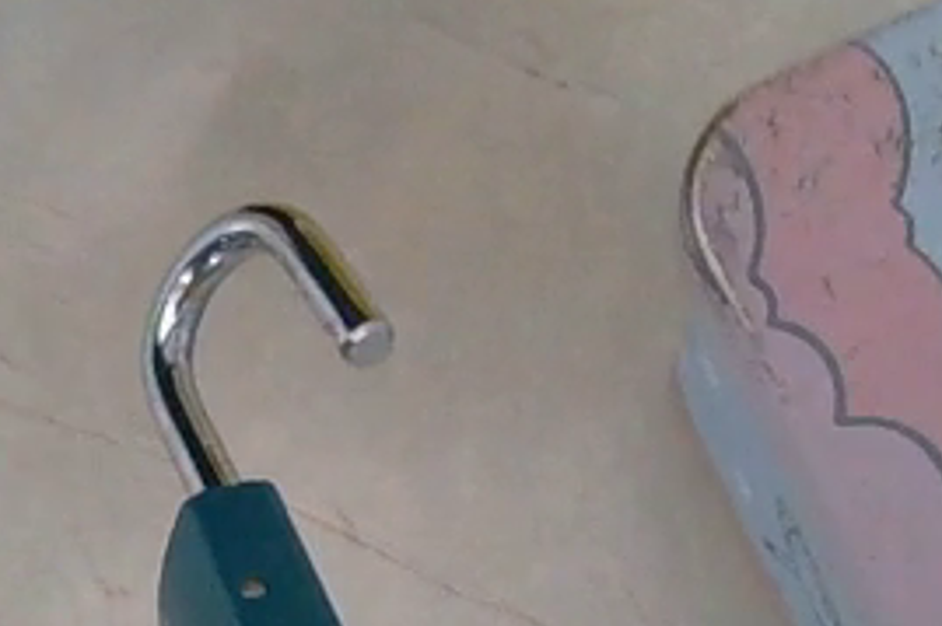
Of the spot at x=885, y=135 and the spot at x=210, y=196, the spot at x=885, y=135 is higher.
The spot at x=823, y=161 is 7.4 centimetres above the table.
